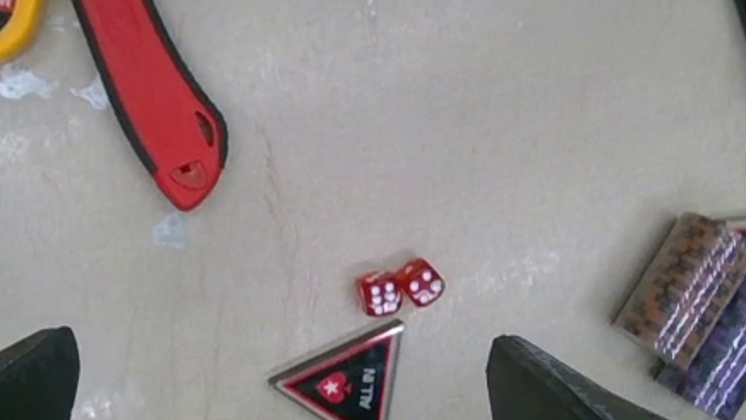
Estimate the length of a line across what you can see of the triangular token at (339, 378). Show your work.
Real size ≈ 5.3 cm
Endpoints: (287, 370), (392, 388)
Size in the image = sqrt((392 - 287)^2 + (388 - 370)^2) = 107 px
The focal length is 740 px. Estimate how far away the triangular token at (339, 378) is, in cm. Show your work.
Depth = focal length * real size / size in the image = 740 * 5.3 / 107 = 36.7 cm
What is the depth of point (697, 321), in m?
0.36
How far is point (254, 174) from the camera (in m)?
0.34
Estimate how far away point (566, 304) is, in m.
0.38
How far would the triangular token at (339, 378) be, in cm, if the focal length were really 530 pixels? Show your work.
Depth = focal length * real size / size in the image = 530 * 5.3 / 107 = 26.3 cm
